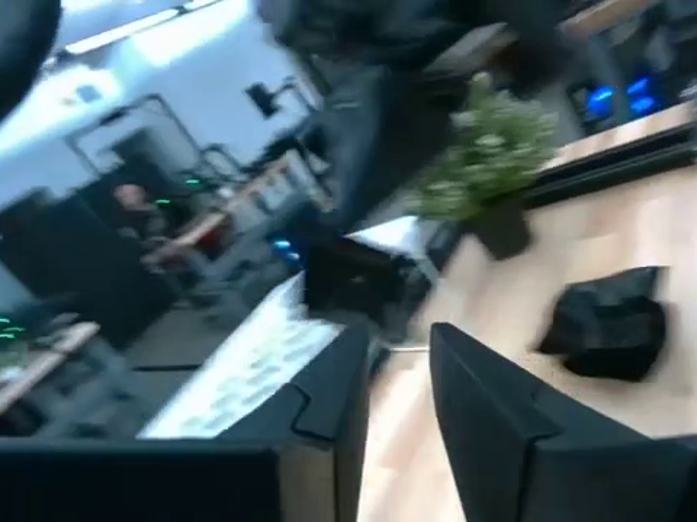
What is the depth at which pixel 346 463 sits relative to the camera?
0.217ft

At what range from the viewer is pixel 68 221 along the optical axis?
3.56 metres

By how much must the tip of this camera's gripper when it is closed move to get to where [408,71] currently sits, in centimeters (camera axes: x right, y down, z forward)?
(1.7, -11.4, 12.4)

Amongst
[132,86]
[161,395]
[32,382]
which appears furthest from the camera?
[132,86]

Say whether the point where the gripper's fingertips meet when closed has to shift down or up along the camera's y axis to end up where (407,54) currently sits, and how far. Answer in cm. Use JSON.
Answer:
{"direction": "up", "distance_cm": 11.9}

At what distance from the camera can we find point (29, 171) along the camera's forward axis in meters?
3.47

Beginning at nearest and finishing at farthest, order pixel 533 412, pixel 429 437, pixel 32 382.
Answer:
pixel 533 412
pixel 429 437
pixel 32 382

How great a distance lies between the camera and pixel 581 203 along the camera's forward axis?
59.0 cm

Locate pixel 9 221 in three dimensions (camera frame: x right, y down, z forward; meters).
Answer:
(-2.431, -0.286, 3.399)

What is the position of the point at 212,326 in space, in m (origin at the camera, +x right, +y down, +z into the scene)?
(-1.104, 0.540, 3.851)

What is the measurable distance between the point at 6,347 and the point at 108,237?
1.08 metres

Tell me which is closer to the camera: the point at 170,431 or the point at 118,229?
the point at 170,431

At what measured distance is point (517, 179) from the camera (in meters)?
0.50

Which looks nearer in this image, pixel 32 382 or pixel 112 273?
pixel 32 382

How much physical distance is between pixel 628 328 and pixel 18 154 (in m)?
4.14

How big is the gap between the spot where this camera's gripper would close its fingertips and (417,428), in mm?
355

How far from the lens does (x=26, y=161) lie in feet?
11.36

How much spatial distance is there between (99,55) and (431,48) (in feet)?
13.87

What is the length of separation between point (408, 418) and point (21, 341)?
10.551 feet

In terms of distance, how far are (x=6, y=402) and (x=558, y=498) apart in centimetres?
292.9

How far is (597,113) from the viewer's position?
216.7 cm

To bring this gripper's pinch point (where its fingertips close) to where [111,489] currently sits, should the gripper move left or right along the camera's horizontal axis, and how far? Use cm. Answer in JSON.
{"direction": "left", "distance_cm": 3.1}

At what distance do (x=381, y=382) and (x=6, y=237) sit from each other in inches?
149.56

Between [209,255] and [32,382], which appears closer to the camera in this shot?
[32,382]

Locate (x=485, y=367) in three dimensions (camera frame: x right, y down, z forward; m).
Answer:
(0.024, 0.018, 0.080)

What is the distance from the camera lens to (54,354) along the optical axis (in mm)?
2555

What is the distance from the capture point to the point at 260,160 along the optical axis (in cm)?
401.9
